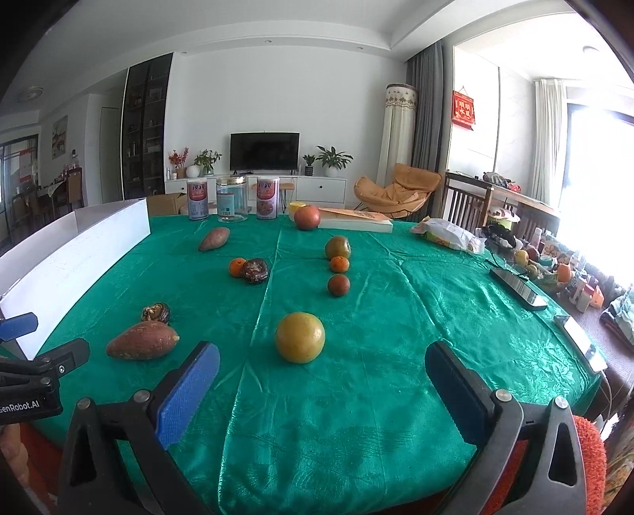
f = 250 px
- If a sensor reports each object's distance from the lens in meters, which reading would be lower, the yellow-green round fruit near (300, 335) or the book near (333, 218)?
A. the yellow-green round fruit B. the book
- A.
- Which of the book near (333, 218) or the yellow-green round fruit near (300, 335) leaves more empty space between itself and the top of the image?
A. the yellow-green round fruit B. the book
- A.
